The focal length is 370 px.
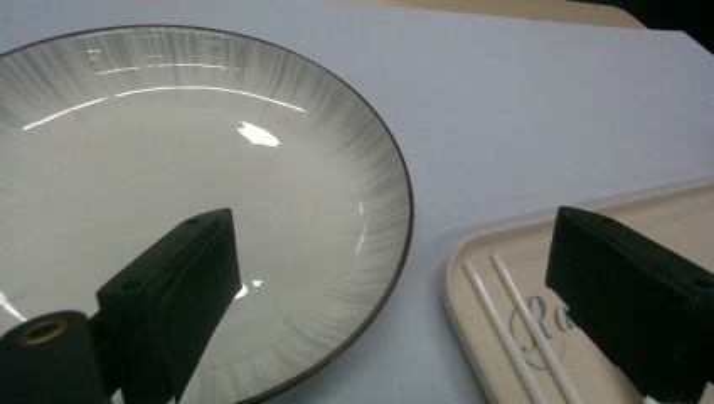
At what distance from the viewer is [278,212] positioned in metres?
0.18

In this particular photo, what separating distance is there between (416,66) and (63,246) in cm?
25.1

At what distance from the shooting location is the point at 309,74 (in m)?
0.20

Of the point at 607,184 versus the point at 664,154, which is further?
the point at 664,154

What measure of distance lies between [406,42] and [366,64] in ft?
0.18

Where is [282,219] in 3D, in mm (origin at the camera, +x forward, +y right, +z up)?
(178, -37, -9)

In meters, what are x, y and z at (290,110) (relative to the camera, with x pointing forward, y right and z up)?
(0.202, -0.037, 0.051)

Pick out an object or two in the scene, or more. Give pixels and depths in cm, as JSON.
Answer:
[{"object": "beige tray", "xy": [465, 270], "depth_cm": 18.3}]

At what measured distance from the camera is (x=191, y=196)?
173 millimetres

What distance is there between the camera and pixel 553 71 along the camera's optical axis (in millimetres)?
347

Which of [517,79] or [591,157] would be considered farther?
[517,79]

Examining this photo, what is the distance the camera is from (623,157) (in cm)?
29.6

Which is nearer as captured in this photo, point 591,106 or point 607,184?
point 607,184

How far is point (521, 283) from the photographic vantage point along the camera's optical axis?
0.624ft

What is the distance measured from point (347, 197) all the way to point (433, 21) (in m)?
0.24

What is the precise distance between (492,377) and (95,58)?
0.23 metres

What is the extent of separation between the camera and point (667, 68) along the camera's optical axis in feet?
1.41

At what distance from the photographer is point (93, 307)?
0.449ft
